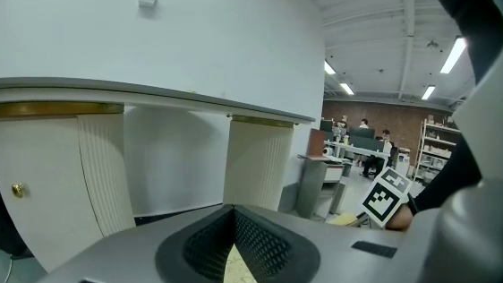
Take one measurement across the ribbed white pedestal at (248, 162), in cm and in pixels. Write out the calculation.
Physical span ≈ 24.6 cm
Edges: (226, 160), (286, 167)
Apparent span = √((286 - 226)² + (167 - 160)²) = 60 px
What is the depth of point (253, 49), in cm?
84.9
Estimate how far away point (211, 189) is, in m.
0.884
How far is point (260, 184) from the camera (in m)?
0.498
